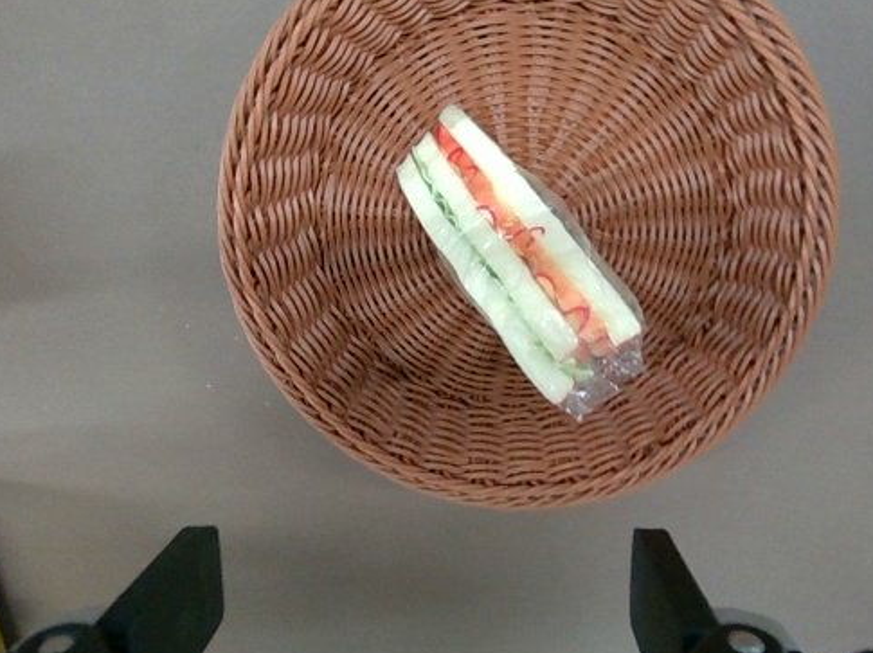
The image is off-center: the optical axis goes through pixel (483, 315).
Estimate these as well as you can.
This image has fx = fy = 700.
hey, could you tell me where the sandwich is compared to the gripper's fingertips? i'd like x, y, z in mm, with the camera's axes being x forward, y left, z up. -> (128, -28, 77)
